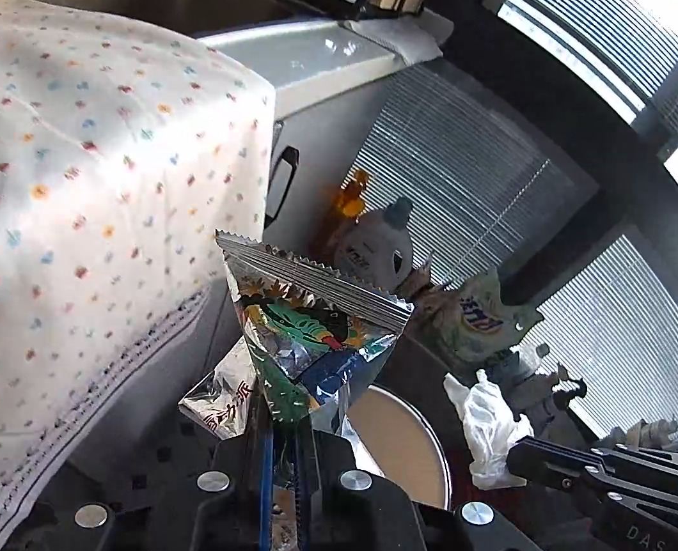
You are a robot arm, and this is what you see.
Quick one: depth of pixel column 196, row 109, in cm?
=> Its depth is about 20.7 centimetres.
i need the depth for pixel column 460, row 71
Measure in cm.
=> Its depth is about 64.3 centimetres.
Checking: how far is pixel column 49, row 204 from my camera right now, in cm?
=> 13.7 centimetres.
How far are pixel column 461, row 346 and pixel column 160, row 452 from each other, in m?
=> Straight line: 0.786 metres.
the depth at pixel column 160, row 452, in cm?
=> 85.5 centimetres or so.
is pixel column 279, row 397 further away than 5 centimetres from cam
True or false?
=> true
